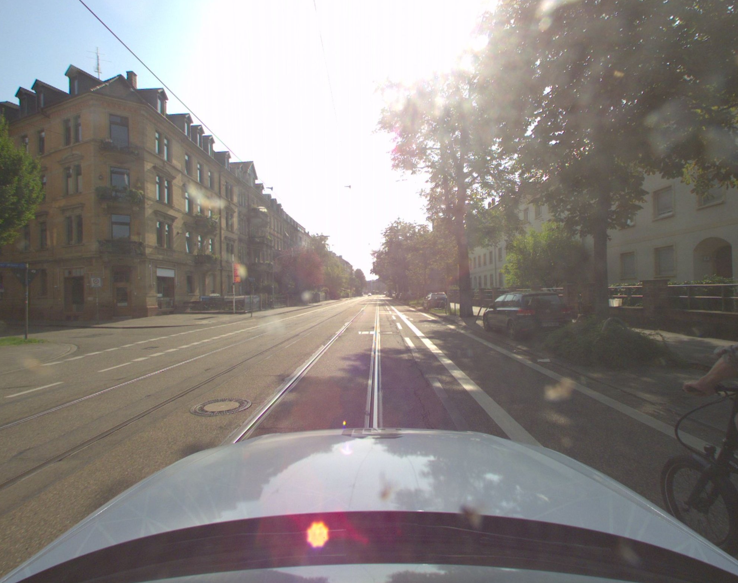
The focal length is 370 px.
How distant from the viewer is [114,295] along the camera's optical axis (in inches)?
1020

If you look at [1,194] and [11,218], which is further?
[11,218]

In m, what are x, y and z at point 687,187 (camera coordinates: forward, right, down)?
(8.47, 7.35, -2.36)

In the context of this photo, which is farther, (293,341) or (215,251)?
(215,251)

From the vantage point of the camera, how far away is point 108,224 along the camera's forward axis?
2563 cm

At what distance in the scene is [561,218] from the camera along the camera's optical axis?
8904mm

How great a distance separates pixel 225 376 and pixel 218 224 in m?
36.5

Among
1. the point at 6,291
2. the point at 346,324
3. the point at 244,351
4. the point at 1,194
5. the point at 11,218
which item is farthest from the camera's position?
the point at 6,291

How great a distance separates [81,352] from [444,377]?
39.2 ft

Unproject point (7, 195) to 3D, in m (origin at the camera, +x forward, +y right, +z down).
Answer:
(12.09, -12.07, -3.17)

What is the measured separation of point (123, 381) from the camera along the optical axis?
7.03 metres

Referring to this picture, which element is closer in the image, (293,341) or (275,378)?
(275,378)

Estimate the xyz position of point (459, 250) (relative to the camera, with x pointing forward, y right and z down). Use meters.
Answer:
(18.97, 4.71, -2.07)

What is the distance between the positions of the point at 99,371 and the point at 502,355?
970 cm

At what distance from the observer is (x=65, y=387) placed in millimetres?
6656

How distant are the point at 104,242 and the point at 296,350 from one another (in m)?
21.6

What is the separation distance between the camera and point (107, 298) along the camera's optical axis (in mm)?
25523

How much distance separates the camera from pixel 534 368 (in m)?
7.81

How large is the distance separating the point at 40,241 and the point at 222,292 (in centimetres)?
1573

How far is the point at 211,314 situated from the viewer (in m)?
30.5

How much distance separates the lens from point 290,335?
14765 mm

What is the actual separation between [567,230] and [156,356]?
1129cm

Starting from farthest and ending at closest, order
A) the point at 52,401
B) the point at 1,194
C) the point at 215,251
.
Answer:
the point at 215,251
the point at 1,194
the point at 52,401
